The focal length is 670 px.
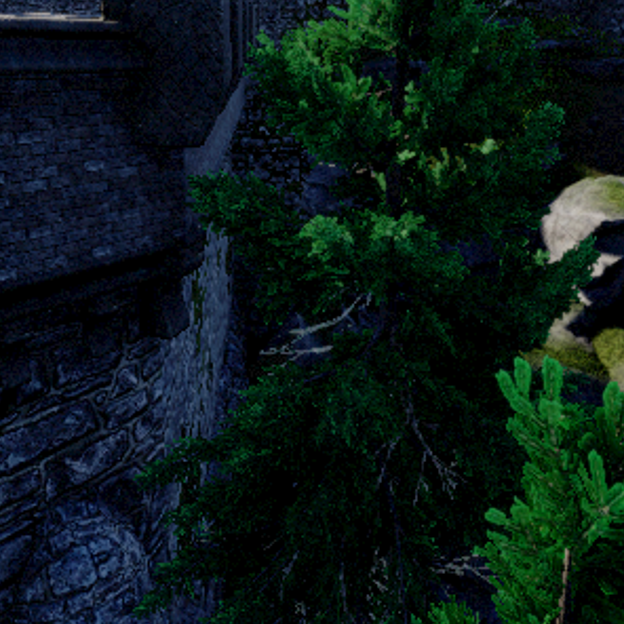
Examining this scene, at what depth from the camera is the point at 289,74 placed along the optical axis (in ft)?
21.9

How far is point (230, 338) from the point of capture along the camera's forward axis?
23.7 m

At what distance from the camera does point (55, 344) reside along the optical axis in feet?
26.8

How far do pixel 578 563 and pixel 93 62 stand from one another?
20.2 ft

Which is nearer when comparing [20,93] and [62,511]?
[20,93]

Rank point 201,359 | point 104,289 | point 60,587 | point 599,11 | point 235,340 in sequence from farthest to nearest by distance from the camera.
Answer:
point 599,11 → point 235,340 → point 201,359 → point 60,587 → point 104,289

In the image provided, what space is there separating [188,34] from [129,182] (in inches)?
68.9

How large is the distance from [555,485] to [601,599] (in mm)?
641

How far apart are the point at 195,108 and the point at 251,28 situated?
10.0m

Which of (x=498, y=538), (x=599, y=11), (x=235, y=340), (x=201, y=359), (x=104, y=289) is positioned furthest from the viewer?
(x=599, y=11)

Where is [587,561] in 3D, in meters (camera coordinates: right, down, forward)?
(1.22, 1.09, 2.99)

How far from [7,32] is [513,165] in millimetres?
4955

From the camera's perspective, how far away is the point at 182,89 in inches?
287

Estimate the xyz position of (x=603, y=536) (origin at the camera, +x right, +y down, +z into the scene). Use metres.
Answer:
(1.19, 0.90, 2.74)

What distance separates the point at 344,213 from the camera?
7.97m

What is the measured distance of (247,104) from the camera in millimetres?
24528

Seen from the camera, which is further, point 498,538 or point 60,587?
point 60,587

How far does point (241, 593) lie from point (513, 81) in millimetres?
6269

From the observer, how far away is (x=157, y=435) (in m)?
10.0

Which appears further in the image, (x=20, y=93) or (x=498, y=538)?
(x=20, y=93)

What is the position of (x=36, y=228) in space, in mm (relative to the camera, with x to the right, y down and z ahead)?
(-2794, -875, 7022)

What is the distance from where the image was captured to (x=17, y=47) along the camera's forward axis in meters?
6.23

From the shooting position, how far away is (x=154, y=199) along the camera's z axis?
7.97 meters
